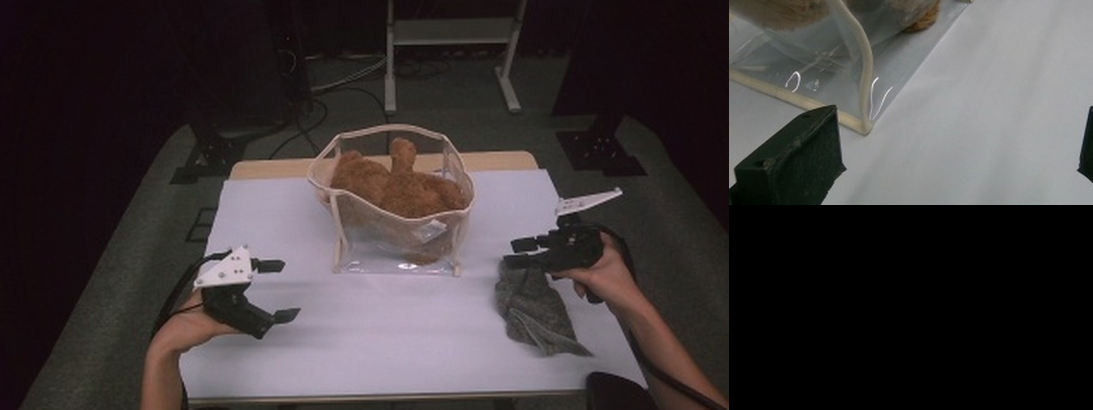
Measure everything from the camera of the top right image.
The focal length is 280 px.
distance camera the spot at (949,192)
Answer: Close to 0.217 m.
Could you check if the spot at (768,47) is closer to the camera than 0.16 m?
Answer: no
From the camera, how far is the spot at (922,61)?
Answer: I'd say 0.317 m.
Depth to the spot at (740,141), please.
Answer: 0.271 m or so.
